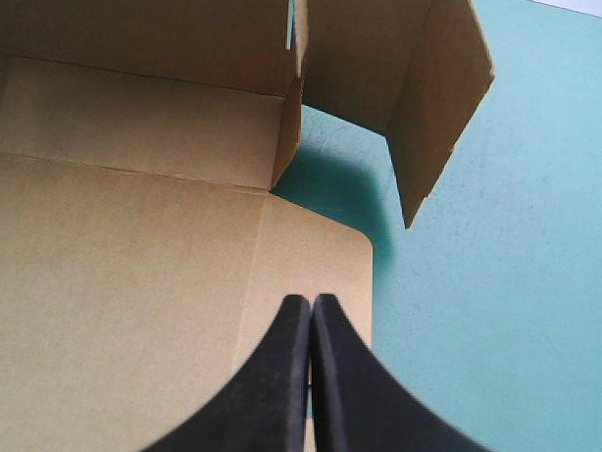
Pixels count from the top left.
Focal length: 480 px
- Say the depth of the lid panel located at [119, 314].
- 35.7 centimeters
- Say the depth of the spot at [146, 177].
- 42.0 centimeters
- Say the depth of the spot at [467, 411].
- 35.4 centimeters
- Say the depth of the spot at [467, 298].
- 40.2 centimeters
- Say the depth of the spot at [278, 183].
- 44.6 centimeters
